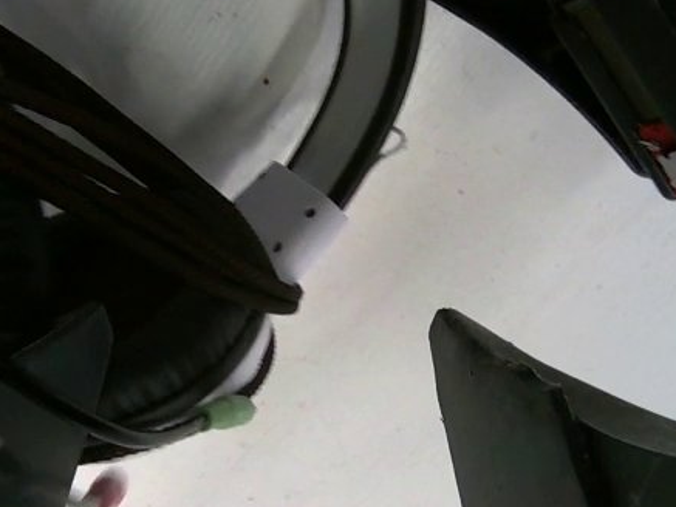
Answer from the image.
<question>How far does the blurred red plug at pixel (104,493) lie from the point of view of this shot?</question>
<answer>From the lens, the blurred red plug at pixel (104,493) is about 32.5 cm away.</answer>
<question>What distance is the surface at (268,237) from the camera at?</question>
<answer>The camera's distance to the surface at (268,237) comes out to 20.2 cm.</answer>
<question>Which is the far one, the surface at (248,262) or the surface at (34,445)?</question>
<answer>Depth comparison of the surface at (248,262) and the surface at (34,445): the farther is the surface at (248,262).</answer>
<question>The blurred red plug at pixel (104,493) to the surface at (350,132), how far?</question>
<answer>Going straight from the blurred red plug at pixel (104,493) to the surface at (350,132) covers 24.9 cm.</answer>
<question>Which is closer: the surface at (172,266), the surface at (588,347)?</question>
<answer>Looking at the surface at (172,266) and the surface at (588,347), what sits nearer the lens is the surface at (172,266).</answer>
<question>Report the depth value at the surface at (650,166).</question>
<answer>From the viewpoint of this photo, the surface at (650,166) is 13.0 cm away.</answer>
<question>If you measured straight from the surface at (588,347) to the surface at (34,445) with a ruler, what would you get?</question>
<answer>Going straight from the surface at (588,347) to the surface at (34,445) covers 33.1 cm.</answer>
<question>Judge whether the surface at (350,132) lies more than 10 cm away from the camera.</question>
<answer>yes</answer>
